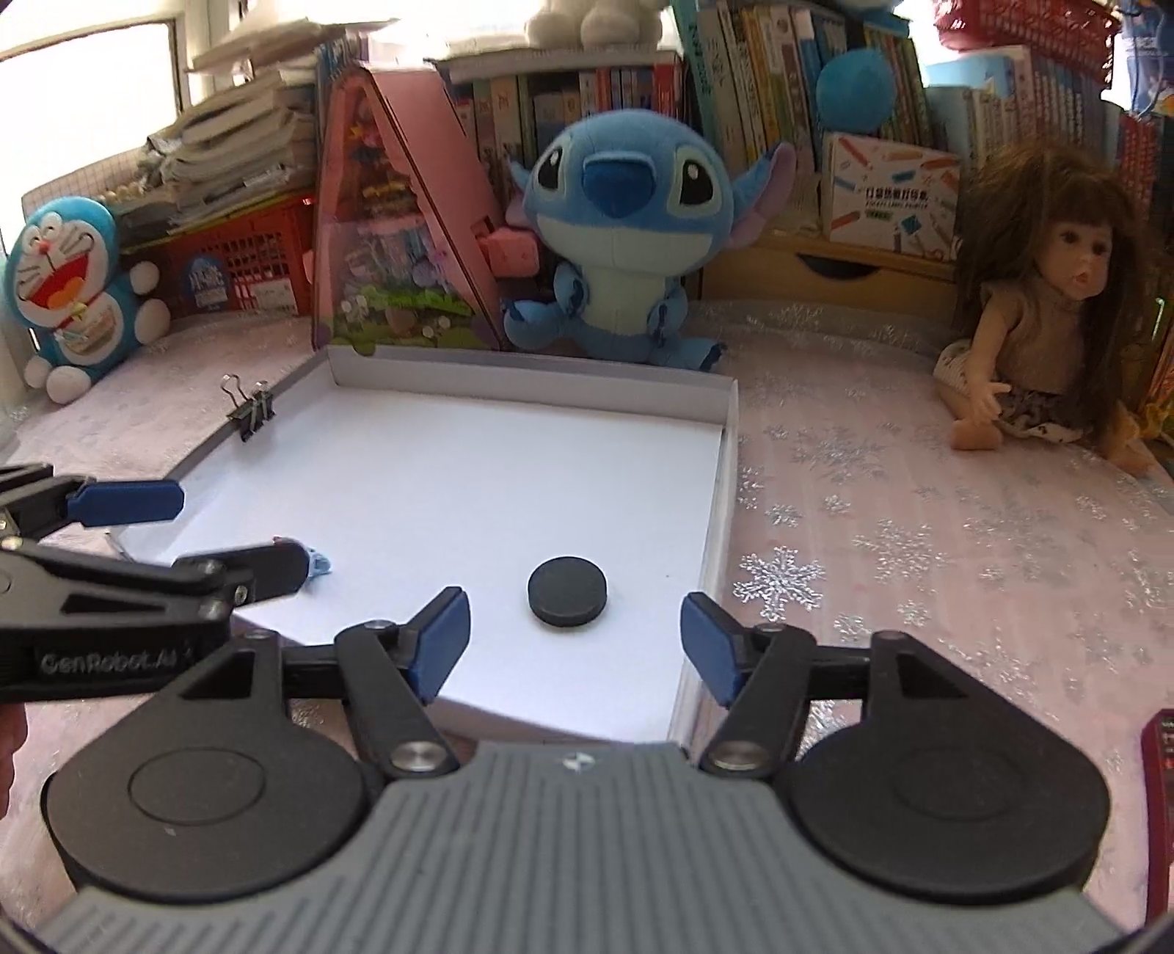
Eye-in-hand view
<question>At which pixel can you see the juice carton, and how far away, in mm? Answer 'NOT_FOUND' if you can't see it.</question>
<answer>NOT_FOUND</answer>
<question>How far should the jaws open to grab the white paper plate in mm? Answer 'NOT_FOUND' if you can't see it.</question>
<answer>NOT_FOUND</answer>
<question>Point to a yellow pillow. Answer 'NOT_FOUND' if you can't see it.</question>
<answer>NOT_FOUND</answer>
